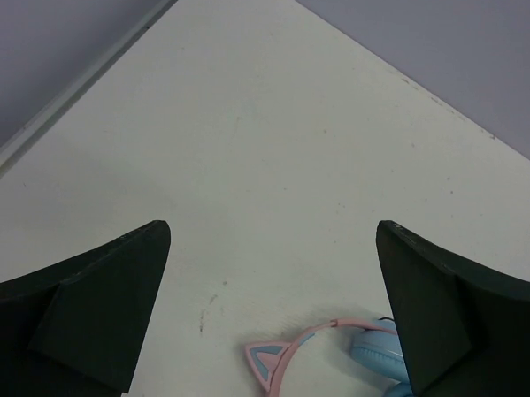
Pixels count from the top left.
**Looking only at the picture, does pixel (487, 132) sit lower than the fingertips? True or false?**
False.

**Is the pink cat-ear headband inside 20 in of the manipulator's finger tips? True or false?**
true

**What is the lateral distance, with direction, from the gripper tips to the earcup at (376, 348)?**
Something like 4.3 in to the right.

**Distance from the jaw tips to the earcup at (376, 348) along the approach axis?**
Approximately 0.9 in.

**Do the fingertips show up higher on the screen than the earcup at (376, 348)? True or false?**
True.

